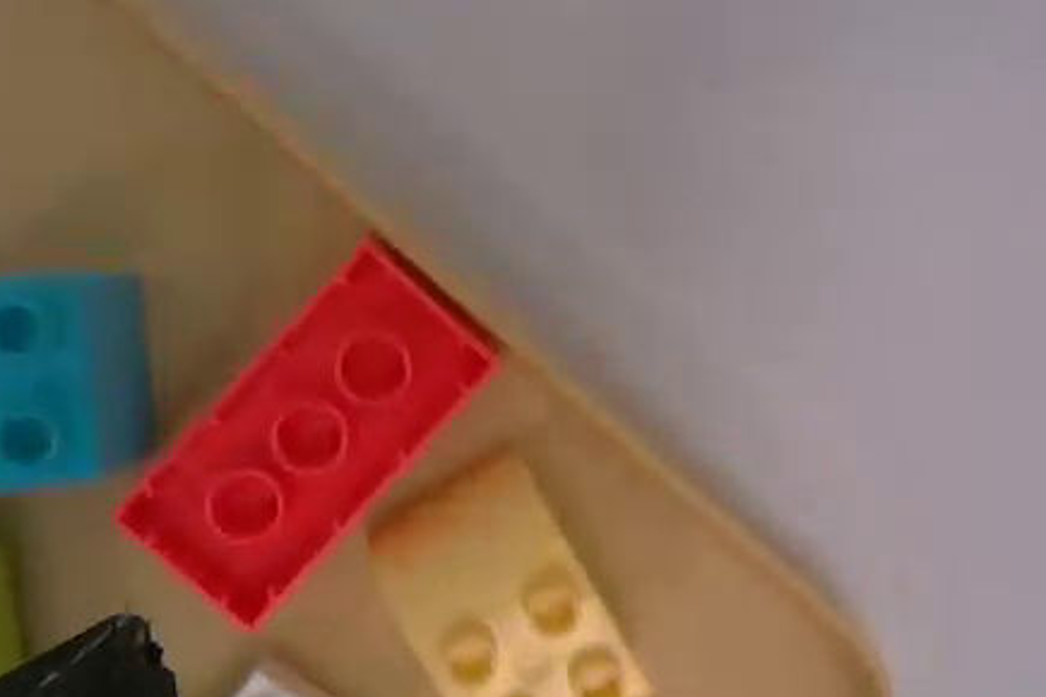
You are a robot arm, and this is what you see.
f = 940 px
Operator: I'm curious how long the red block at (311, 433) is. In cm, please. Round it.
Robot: 7 centimeters
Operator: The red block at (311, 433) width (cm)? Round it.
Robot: 3 centimeters
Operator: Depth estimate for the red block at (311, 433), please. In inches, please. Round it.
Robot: 7 inches
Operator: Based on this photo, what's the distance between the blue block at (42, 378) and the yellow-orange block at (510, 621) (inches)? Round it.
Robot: 3 inches
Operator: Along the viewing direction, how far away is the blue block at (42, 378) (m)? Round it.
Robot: 0.14 meters
